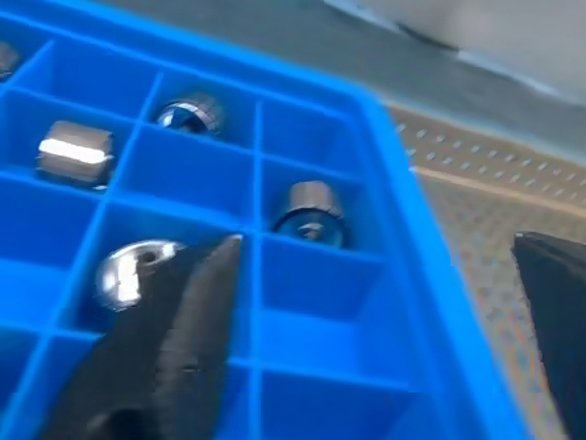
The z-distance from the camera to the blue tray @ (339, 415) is 6 inches.
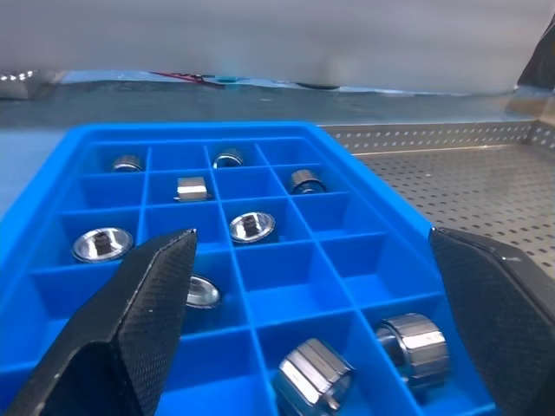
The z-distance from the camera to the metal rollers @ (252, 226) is 9 inches.
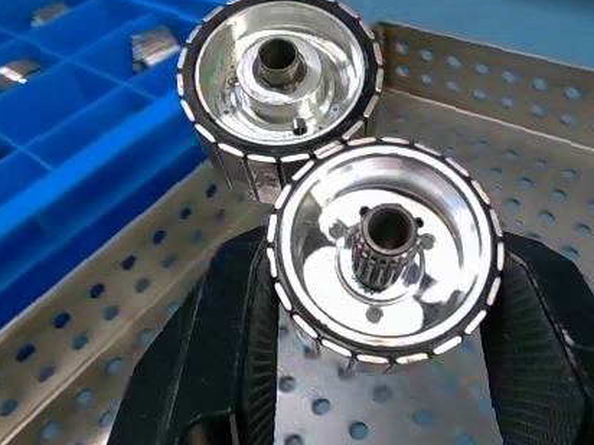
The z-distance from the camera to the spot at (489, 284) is 3 inches.
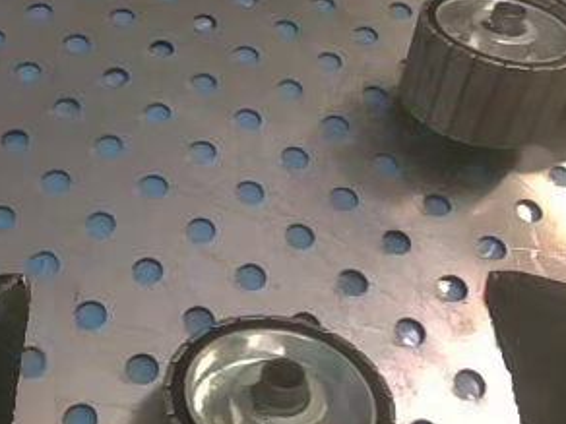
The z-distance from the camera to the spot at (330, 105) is 7 inches.
